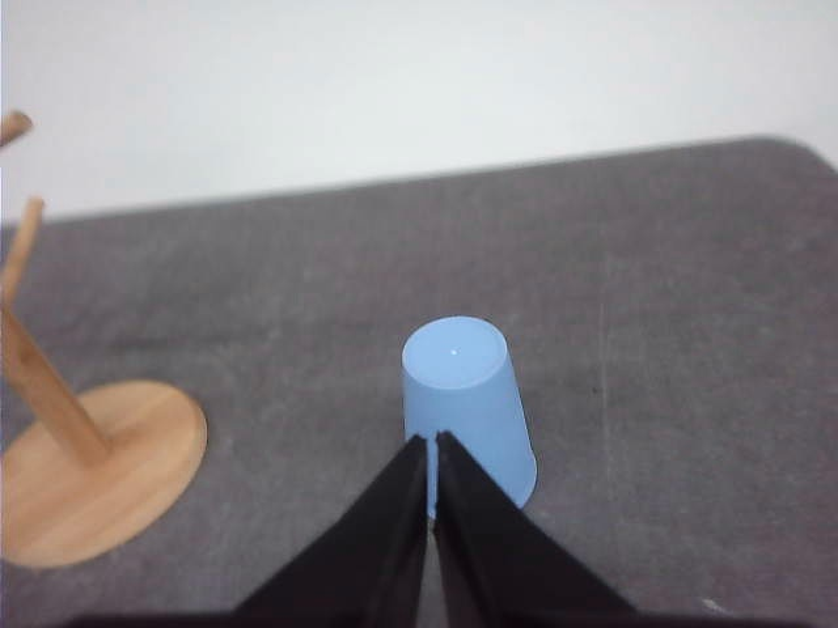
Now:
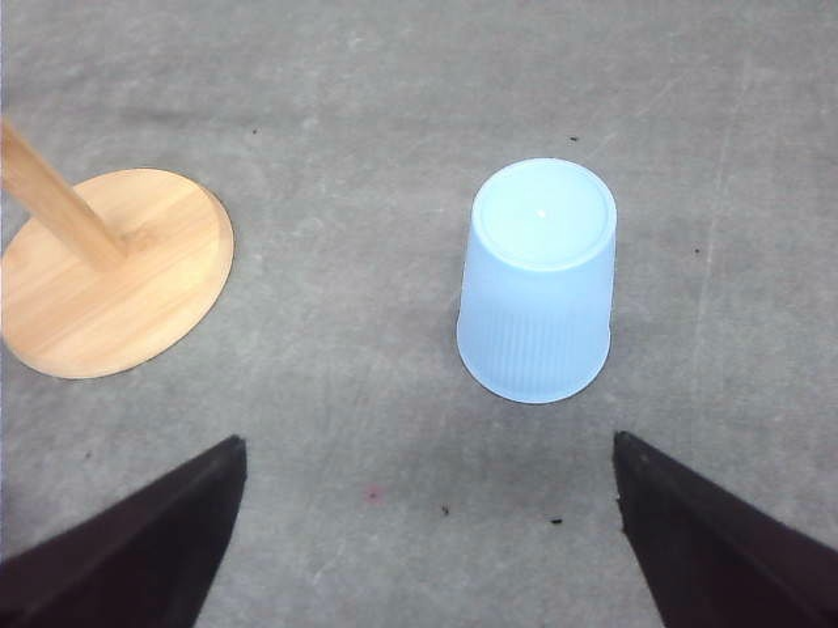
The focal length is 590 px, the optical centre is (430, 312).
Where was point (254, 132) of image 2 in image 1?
[226, 346]
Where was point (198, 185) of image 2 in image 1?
[177, 389]
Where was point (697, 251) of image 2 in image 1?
[594, 391]
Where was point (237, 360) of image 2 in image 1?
[210, 530]
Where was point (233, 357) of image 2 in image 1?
[207, 529]
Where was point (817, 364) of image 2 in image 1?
[706, 463]
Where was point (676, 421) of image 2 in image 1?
[601, 526]
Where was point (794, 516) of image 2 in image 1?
[714, 590]
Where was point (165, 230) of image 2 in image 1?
[147, 428]
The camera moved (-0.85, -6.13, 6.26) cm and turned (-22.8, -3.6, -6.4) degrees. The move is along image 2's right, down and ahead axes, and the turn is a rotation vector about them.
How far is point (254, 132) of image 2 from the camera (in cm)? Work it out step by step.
Same point in image 1: (226, 346)
Lens distortion: small
Corrected for the turn = (226, 346) rotated by (22.8, 3.6, 6.4) degrees = (266, 82)
Disparity in y = 82 - 132 = -50 px
Pixels from centre = 82 - 312 = -230 px
Depth = (focal length · move down - pixels from centre · move ahead) / disparity = (590 · (-6.13) - (-230) · 6.26) / (-50) = (-3616.7 - (-1439.8)) / (-50) = -2176.9 / (-50) = 43.5 cm
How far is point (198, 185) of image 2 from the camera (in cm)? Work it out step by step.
Same point in image 1: (177, 389)
Lens distortion: small
Corrected for the turn = (177, 389) rotated by (22.8, 3.6, 6.4) degrees = (218, 124)
Disparity in y = 124 - 185 = -61 px
Pixels from centre = 124 - 312 = -188 px
Depth = (focal length · move down - pixels from centre · move ahead) / disparity = (590 · (-6.13) - (-188) · 6.26) / (-61) = (-3616.7 - (-1176.88)) / (-61) = -2439.82 / (-61) = 40.0 cm
